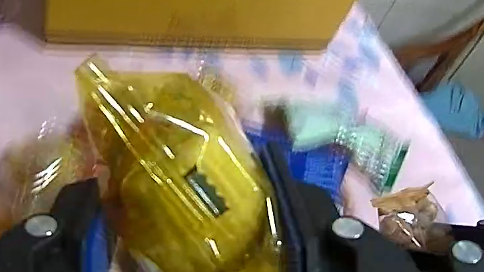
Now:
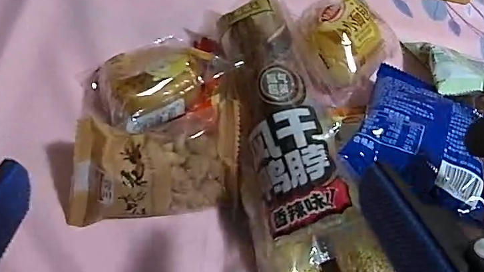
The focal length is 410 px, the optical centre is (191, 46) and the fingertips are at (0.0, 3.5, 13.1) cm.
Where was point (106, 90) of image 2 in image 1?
[6, 173]
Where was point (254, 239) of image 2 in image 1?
out of view
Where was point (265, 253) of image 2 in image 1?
out of view
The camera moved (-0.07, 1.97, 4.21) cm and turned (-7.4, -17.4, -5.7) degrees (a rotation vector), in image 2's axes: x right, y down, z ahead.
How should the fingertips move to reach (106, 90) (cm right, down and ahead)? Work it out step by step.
In image 1: (6, 173)
Lens distortion: too large to triangulate
Depth ≈ 22.3 cm
Right of the camera = (x - centre x) × depth / focal length = (106 - 191) × 22.3 / 410 = -4.6 cm
Down from the camera = (y - centre y) × depth / focal length = (90 - 46) × 22.3 / 410 = 2.4 cm
From the fingertips = (right, down, depth) - fingertips = (-4.6, 2.4, 22.3) - (0.0, 3.5, 13.1) = (-4.6, -1.1, 9.2) cm
Between the fingers? no
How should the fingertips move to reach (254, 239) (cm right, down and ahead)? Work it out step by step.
In image 1: out of view, so can't triangulate
Depth ≈ 19.0 cm
Right of the camera ≈ 3.2 cm
Down from the camera ≈ 9.8 cm
From the fingertips = (right, down, depth) - fingertips = (3.2, 9.8, 19.0) - (0.0, 3.5, 13.1) = (3.2, 6.3, 5.9) cm
Between the fingers? no
